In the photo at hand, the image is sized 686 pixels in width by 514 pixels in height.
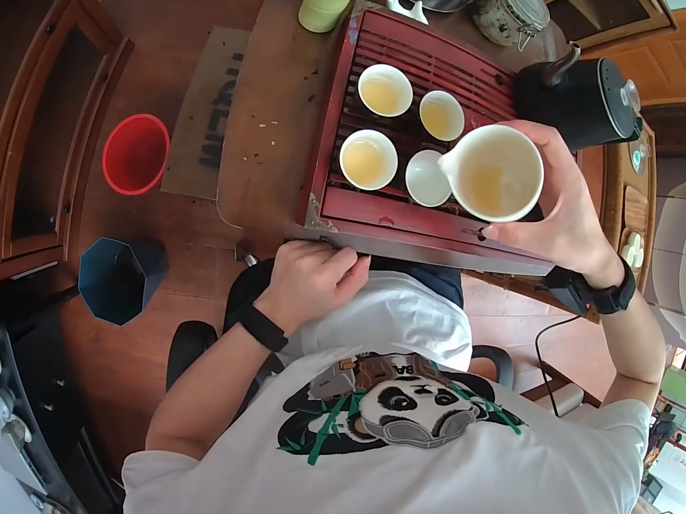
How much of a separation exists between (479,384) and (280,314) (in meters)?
0.232

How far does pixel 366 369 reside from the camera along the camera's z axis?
297mm

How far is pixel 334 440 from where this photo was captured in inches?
7.84

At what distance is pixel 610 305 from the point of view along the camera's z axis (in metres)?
0.200

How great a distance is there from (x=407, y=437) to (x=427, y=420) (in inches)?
0.95

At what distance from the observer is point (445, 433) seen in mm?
193

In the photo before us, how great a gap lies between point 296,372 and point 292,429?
0.106m

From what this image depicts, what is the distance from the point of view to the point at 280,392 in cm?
29.2

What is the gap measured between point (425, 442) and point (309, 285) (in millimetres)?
177

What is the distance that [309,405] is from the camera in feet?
0.843

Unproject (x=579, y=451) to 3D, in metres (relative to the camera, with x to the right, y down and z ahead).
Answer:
(0.195, 0.164, 0.155)

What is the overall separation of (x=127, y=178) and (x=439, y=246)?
0.864 m

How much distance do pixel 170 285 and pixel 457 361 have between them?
0.898 meters

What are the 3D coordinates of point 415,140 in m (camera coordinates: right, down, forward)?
(0.079, -0.127, 0.309)

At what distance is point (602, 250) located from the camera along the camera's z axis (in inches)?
7.26

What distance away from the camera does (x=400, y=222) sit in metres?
0.318

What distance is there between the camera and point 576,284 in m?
0.239

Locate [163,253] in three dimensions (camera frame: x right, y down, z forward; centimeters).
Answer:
(-60.3, -1.1, 89.6)
